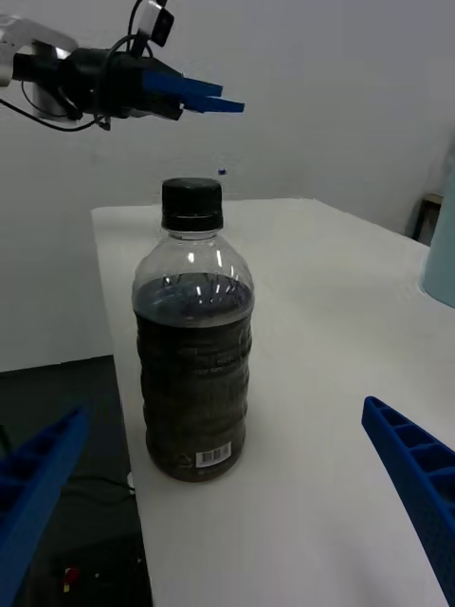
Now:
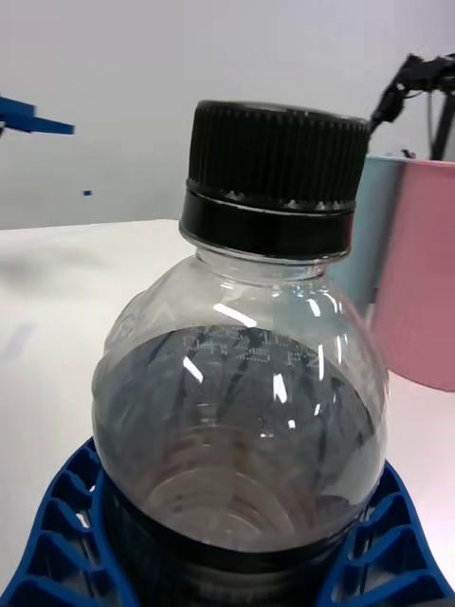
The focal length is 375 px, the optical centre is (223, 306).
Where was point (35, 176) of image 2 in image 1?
[179, 156]
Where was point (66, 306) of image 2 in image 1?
hidden
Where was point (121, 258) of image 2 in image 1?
[266, 232]
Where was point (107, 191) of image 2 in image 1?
[241, 170]
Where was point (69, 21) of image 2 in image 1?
[222, 5]
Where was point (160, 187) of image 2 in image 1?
[292, 166]
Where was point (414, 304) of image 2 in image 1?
out of view
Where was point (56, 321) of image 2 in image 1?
hidden
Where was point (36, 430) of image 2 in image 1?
hidden
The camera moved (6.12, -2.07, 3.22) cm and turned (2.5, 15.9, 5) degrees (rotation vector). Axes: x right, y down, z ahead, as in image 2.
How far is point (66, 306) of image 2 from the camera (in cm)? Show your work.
Match in image 1: hidden, so can't triangulate
Estimated depth ~ 50.3 cm
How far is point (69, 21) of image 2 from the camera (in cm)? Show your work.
Match in image 1: (222, 5)
Lens distortion: too large to triangulate
Estimated depth ~ 114.2 cm
